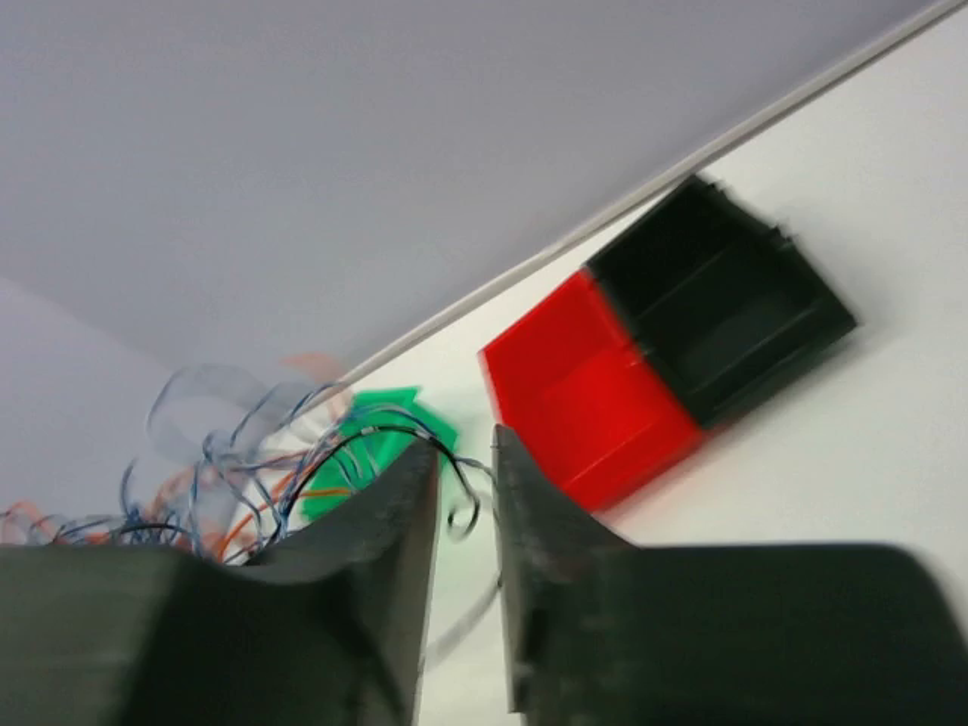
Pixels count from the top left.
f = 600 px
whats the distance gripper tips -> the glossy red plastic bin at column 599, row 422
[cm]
Approx. 36.9 cm.
